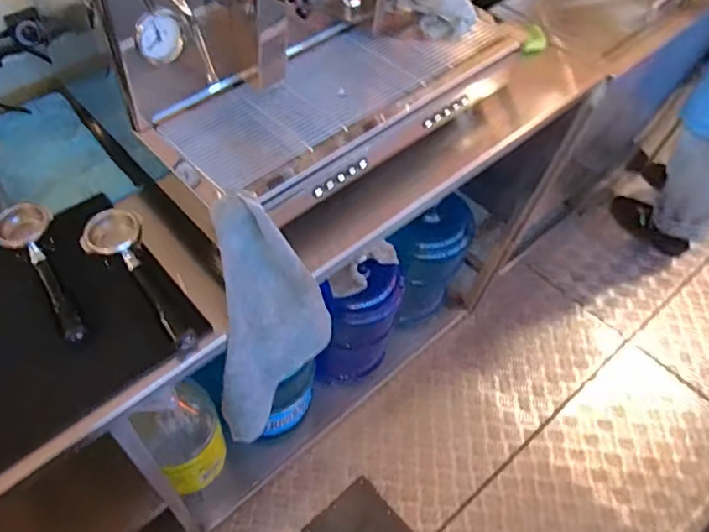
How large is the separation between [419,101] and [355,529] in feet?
3.40

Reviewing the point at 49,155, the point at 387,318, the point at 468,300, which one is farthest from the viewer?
the point at 468,300

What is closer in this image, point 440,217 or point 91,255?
point 91,255

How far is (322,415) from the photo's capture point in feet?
4.78

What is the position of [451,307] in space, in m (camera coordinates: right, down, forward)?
(0.276, 0.124, 1.675)

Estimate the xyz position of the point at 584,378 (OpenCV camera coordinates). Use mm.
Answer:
(633, 320, 1650)

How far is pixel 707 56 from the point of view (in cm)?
149.1

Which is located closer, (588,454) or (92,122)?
(92,122)

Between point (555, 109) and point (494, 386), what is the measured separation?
2.848ft

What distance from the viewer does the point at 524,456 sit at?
1.49m

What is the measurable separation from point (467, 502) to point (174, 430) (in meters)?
0.75

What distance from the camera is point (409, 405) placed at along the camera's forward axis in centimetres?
151.3

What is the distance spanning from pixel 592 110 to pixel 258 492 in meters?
1.12

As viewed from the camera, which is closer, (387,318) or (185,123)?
(185,123)

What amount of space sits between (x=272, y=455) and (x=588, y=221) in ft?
4.50

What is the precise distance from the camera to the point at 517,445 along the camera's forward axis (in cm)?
150.5

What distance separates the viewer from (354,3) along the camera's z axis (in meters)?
0.66

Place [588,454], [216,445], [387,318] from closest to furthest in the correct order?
[216,445], [387,318], [588,454]

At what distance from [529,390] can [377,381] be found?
0.43 m

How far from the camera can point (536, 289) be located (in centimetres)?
177.9

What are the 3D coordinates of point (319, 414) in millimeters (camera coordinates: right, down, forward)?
(-107, 405, 1456)

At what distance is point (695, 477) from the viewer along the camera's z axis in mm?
1514

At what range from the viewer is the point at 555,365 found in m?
1.66
